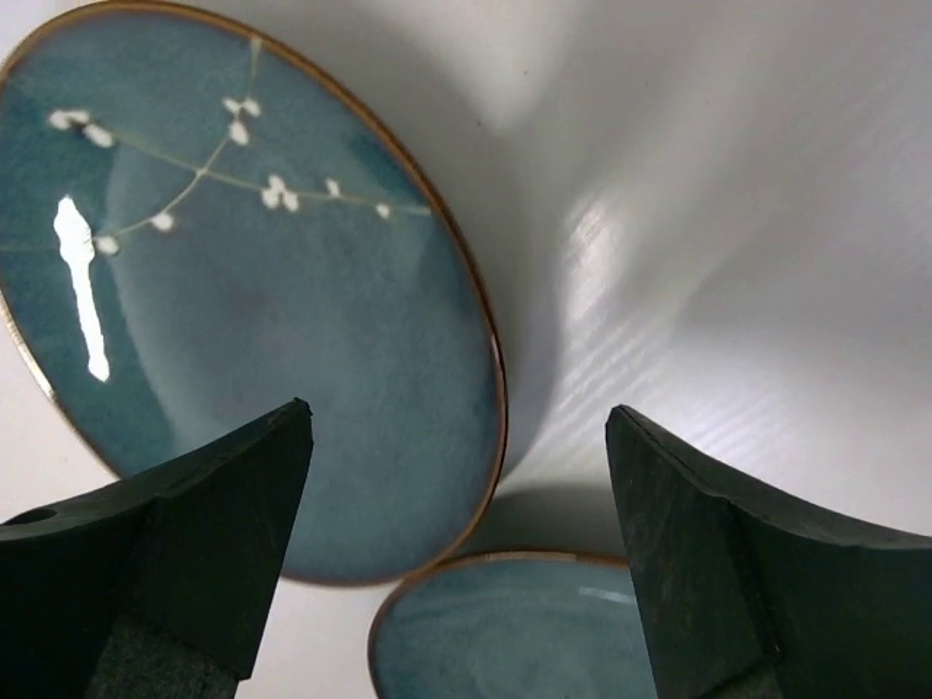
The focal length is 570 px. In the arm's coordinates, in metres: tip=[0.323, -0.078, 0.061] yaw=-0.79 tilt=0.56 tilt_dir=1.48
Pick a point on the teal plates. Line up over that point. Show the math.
Teal plates: at (460, 423)
Where the gripper would land: (485, 383)
Offset right in the picture ~ -0.010 m
Offset up in the picture ~ -0.018 m
Picture right, in the arm's axes = (cos(yaw), sin(yaw)) = (cos(-0.79), sin(-0.79)) = (0.704, -0.710)
Picture up, in the arm's axes = (-sin(yaw), cos(yaw)) = (0.710, 0.704)
Move = offset right * picture right + offset up * picture up = -0.010 * (0.704, -0.710) + (-0.018) * (0.710, 0.704) = (-0.020, -0.006) m
Target = tip + move = (0.323, -0.078) + (-0.020, -0.006) = (0.303, -0.084) m
Distance to move = sqrt((-0.020)**2 + (-0.006)**2) = 0.021 m
Lined up before the move (within 0.02 m)? 0.021 >= 0.02, so no
